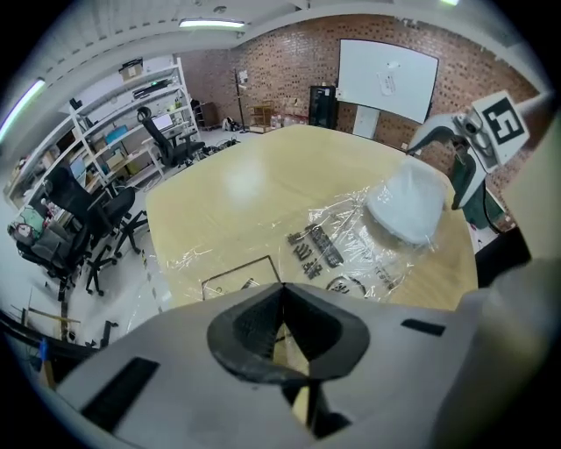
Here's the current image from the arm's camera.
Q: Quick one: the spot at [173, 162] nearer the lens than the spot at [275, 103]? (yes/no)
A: Yes
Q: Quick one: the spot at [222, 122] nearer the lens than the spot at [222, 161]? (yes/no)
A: No
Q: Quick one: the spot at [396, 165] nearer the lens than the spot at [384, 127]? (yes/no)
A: Yes
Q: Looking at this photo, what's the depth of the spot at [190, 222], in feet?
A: 0.5
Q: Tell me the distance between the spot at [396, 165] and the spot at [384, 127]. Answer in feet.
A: 7.7
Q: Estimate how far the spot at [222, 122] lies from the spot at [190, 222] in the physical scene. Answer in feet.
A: 17.7
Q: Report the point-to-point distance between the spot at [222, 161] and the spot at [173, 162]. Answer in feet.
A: 5.5
